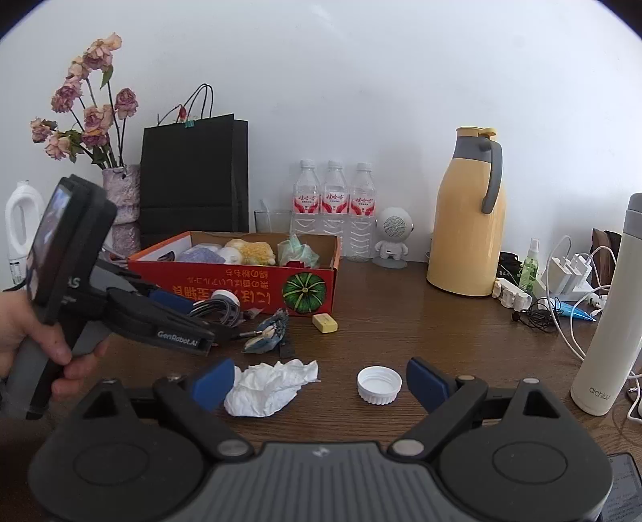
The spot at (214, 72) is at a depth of 56.9 centimeters.
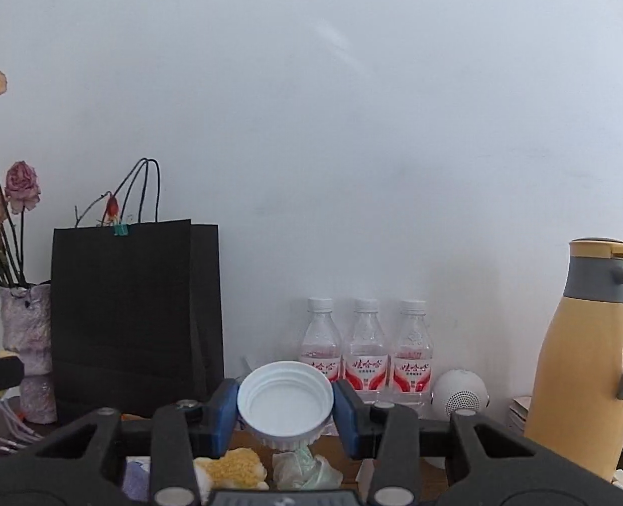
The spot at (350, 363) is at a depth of 46.5 centimeters.
